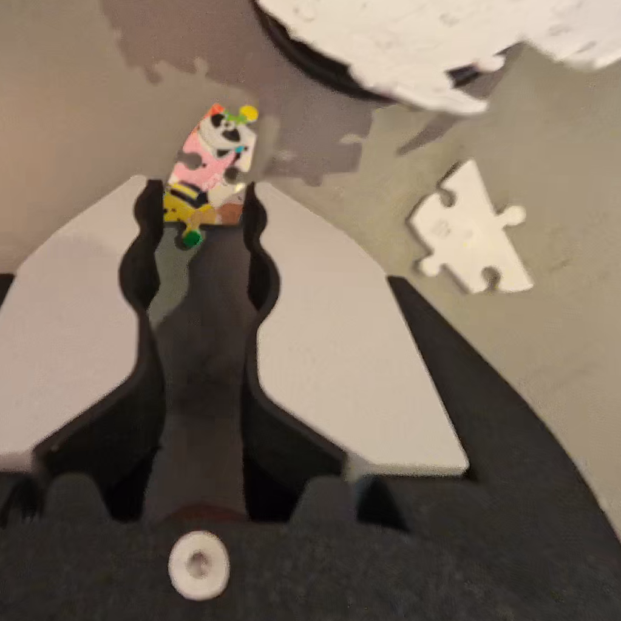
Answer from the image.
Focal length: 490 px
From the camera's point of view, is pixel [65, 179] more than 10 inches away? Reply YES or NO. NO
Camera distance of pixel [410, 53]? 4.2 inches
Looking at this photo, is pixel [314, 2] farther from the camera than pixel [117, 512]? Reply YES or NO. NO
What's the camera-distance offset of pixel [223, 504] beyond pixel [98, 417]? 3.3 inches
